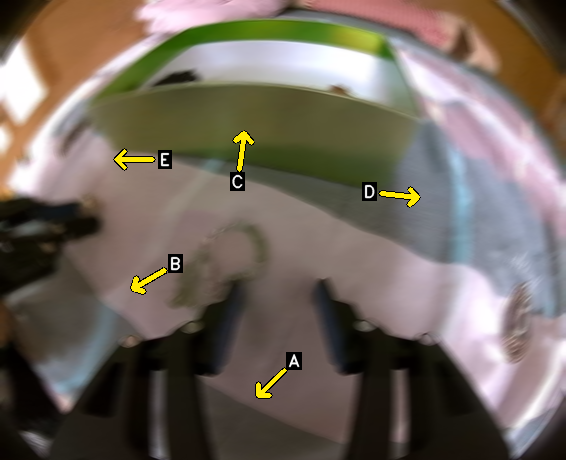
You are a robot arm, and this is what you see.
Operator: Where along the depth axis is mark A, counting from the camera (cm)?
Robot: 9.7 cm.
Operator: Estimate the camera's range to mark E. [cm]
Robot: 17.4 cm.
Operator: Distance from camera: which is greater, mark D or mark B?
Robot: Mark D.
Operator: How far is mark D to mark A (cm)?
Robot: 17.5 cm.
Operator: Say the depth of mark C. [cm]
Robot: 13.1 cm.
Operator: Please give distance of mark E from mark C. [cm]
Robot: 15.7 cm.
